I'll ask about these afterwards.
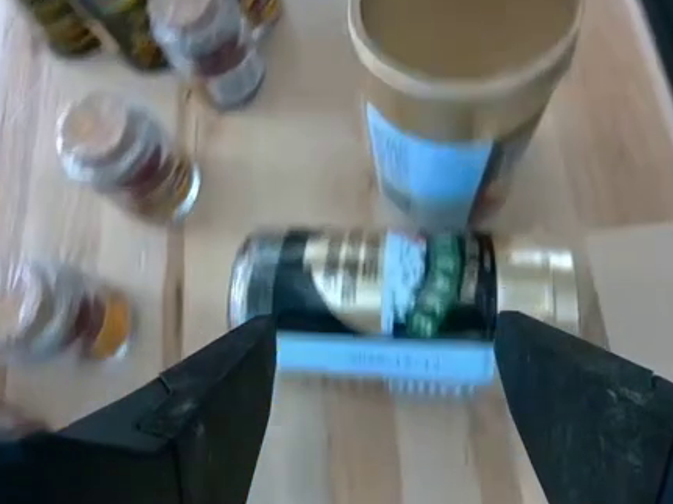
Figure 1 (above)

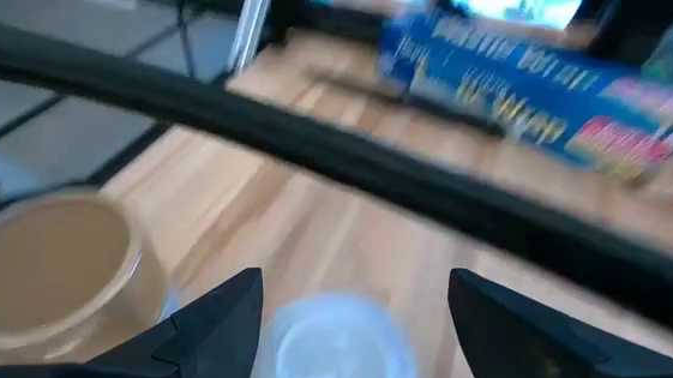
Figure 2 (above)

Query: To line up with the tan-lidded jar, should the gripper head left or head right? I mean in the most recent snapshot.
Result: left
